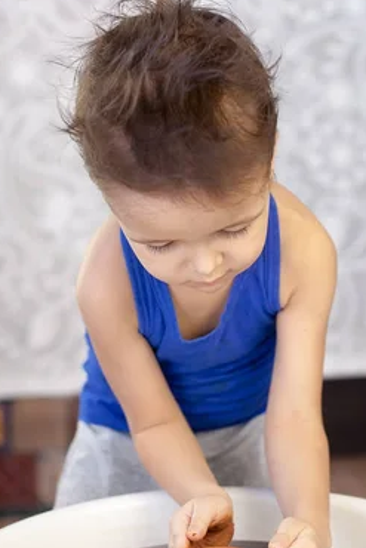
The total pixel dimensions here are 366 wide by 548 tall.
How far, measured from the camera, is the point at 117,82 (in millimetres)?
767

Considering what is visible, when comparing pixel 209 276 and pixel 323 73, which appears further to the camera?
pixel 323 73

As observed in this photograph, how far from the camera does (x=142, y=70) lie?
756 millimetres

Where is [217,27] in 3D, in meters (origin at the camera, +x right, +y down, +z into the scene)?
(0.03, -0.18, 0.81)

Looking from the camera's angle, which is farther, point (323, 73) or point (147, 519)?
point (323, 73)

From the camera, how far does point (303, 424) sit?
0.96 meters

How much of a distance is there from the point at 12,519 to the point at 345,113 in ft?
2.93

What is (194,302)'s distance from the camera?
3.41 ft

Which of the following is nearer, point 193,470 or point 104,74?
point 104,74

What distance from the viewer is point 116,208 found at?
31.0 inches

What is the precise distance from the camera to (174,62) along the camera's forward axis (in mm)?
757

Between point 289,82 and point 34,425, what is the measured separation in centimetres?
73

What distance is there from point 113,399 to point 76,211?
677 millimetres

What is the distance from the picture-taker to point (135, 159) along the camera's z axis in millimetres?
753

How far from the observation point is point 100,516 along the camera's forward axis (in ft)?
3.06

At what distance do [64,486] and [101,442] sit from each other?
67 millimetres

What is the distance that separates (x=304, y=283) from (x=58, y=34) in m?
0.90

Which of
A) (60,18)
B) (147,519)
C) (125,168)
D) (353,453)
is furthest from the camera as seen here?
(353,453)

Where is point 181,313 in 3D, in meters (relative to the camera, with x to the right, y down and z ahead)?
(0.00, 0.04, 1.04)

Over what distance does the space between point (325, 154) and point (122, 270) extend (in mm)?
920

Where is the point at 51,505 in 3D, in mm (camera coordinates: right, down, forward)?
(-231, 405, 1913)

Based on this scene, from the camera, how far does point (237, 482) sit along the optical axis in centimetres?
117

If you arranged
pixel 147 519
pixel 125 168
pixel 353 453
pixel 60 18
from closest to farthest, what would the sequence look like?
pixel 125 168
pixel 147 519
pixel 60 18
pixel 353 453
